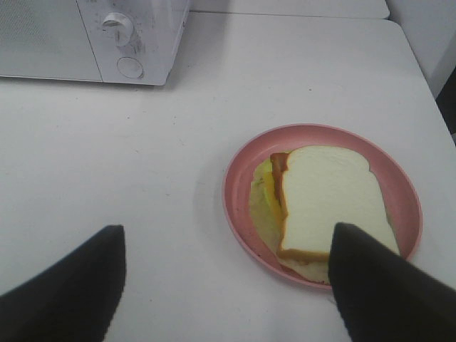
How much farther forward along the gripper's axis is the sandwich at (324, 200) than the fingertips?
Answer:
0.217 meters
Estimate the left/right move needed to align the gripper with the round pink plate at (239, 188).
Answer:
right: 0.019 meters
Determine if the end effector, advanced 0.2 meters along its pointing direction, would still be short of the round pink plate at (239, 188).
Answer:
yes
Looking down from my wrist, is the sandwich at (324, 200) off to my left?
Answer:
no
